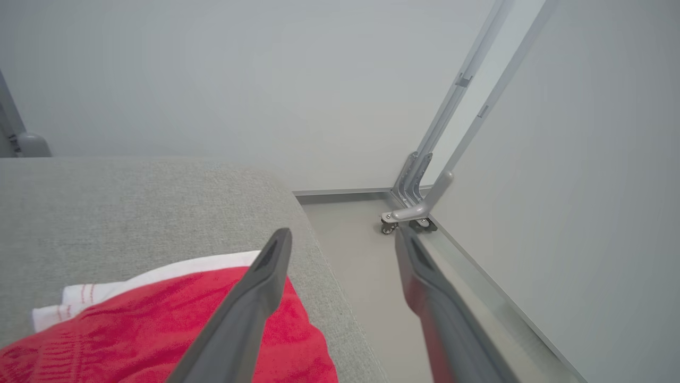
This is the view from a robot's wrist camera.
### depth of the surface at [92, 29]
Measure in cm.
The camera is 38.4 cm from the surface at [92, 29].

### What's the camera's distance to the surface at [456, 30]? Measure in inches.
The depth is 25.1 in.

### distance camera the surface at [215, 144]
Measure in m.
Maybe 0.597 m.

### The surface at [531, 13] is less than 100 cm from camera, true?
yes

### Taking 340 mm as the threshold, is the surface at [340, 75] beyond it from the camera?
yes

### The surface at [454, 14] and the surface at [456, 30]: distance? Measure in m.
Looks like 0.040 m.

